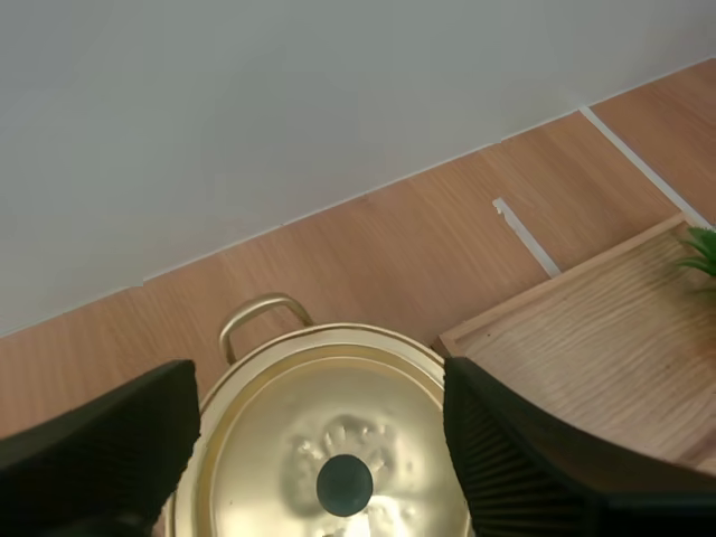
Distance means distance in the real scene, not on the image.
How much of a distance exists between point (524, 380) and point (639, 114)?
0.35m

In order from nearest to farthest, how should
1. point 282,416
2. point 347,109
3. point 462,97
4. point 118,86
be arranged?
1. point 118,86
2. point 282,416
3. point 347,109
4. point 462,97

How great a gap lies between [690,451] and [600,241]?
0.18 metres

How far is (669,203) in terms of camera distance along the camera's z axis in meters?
0.42

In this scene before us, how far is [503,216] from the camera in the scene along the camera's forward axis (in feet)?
1.30

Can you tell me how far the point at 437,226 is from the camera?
1.271 feet

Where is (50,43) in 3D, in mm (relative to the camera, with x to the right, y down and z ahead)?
(-125, -89, 171)

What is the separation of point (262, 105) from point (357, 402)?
0.583 ft

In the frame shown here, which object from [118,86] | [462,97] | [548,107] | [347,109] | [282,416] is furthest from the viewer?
[548,107]

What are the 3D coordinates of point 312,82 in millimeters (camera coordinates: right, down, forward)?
(-31, -109, 254)

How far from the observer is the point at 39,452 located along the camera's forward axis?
0.204 feet

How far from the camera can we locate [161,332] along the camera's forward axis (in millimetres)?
327

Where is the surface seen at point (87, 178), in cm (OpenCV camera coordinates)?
(-15.1, -4.9, 23.4)

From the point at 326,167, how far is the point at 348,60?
0.10m

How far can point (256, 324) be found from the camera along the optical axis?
33.5cm

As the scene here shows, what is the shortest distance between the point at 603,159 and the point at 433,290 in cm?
24.0

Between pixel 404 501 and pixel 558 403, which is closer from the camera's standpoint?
pixel 404 501

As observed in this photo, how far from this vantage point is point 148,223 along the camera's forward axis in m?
0.29

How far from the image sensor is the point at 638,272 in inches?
14.46

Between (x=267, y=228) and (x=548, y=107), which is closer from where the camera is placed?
(x=267, y=228)

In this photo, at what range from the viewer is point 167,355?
0.32 meters

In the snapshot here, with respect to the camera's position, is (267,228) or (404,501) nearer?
(404,501)

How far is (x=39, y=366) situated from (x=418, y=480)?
277 mm
